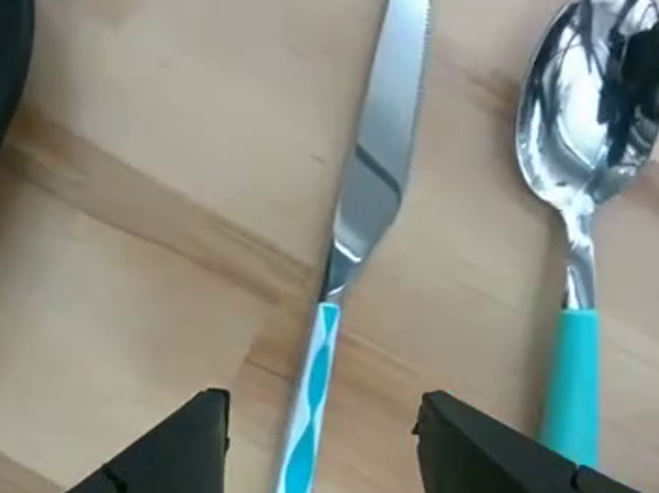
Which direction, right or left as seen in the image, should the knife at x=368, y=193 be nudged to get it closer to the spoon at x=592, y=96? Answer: right
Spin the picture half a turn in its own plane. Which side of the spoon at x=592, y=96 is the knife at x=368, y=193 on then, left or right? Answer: right
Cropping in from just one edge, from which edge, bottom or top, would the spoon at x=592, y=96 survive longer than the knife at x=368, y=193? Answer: bottom
